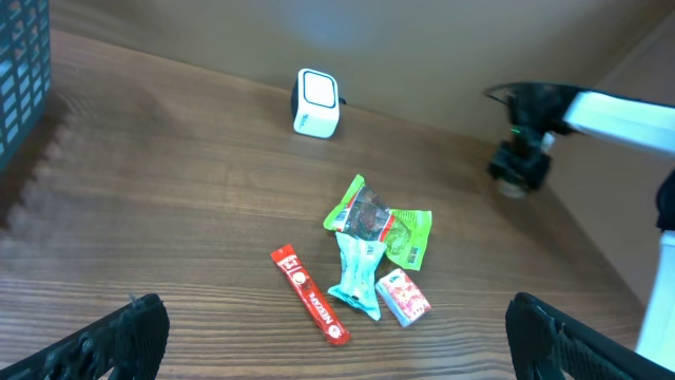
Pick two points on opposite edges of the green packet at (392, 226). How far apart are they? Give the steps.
True span ~ 16.5 cm
Endpoints: (341, 201), (426, 244)
Span in pixels = sqrt((426 - 341)**2 + (244 - 201)**2) = 95 px
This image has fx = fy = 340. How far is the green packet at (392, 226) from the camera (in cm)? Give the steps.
Depth = focal length * true span / span in pixels = 340 * 16.5 / 95 = 59.1 cm
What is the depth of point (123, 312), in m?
0.079
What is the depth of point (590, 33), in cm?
83.7
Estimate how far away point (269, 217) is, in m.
0.531
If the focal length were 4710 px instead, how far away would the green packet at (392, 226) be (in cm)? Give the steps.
Depth = focal length * true span / span in pixels = 4710 * 16.5 / 95 = 818.1 cm
